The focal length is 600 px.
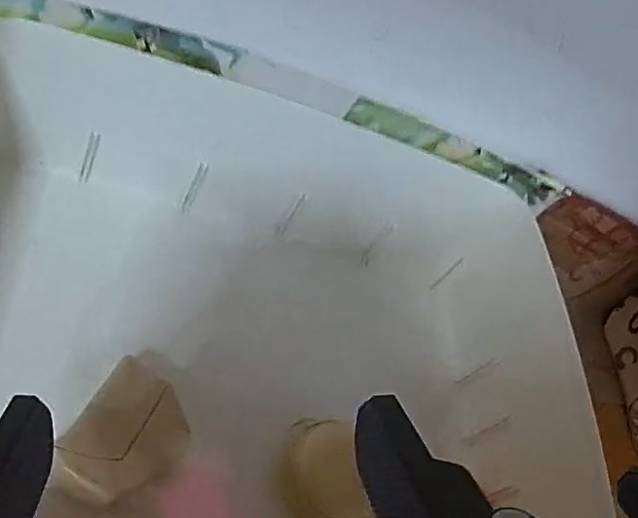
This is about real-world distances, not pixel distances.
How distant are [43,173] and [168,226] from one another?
0.243ft

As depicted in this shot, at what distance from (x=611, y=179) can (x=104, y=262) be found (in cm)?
31.7

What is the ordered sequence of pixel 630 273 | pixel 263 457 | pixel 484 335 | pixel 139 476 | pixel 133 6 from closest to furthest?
1. pixel 139 476
2. pixel 133 6
3. pixel 263 457
4. pixel 484 335
5. pixel 630 273

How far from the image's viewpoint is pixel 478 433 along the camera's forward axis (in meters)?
0.319

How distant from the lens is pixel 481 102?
30.6cm

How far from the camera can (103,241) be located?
29.1cm

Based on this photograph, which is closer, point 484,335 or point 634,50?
point 634,50

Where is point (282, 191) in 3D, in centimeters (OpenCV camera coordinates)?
(-1.9, -3.7, 32.7)

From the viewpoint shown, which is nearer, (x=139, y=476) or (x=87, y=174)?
(x=139, y=476)

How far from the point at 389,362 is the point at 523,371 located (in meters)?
0.078

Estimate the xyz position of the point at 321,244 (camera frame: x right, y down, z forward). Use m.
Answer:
(0.002, -0.008, 0.359)

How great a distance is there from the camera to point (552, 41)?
0.280 meters

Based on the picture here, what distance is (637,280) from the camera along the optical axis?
45.9cm

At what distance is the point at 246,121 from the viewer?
0.952 feet

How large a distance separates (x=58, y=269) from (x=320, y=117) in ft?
0.490

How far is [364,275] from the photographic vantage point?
367 mm

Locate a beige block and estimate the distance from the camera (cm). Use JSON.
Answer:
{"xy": [125, 431], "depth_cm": 21.4}

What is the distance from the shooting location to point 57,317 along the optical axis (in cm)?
25.4
